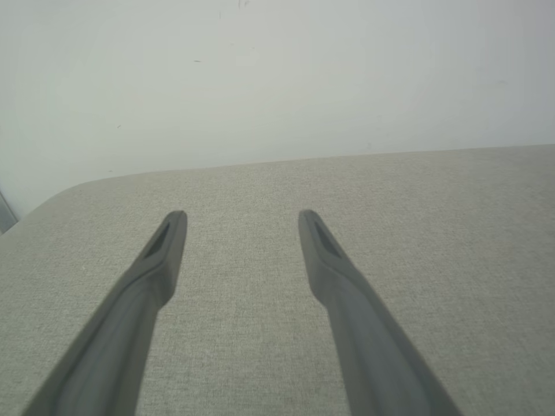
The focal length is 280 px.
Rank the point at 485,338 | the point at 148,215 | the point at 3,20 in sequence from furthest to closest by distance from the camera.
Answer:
the point at 3,20 > the point at 148,215 > the point at 485,338

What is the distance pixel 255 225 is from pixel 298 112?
39.9cm

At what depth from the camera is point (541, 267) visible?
252 mm

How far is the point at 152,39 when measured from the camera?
1.766 feet

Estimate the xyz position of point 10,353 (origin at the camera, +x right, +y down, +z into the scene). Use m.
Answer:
(-0.217, 0.120, 0.205)

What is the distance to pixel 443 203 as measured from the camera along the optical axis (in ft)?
1.10

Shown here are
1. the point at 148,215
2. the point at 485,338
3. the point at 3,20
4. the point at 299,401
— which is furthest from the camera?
the point at 3,20

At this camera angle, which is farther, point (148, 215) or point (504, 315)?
point (148, 215)

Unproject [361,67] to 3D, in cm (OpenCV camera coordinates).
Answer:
(17.4, -29.3, 59.1)

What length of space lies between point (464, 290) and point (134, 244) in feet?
1.05

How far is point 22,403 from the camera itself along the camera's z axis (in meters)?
0.18

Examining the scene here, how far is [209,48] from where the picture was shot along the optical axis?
55.4 centimetres

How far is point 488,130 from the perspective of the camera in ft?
2.24

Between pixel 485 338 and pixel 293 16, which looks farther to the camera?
pixel 293 16

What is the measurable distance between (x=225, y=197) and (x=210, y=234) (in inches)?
3.28

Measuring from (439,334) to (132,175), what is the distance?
496mm

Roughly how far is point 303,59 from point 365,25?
5.15 inches

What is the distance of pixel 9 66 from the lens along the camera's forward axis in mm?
544

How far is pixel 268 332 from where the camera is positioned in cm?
21.6

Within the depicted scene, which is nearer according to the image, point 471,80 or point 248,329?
point 248,329

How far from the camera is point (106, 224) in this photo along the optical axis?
0.35 metres

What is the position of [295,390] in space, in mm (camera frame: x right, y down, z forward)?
(12, 119, 187)

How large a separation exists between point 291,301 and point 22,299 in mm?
261
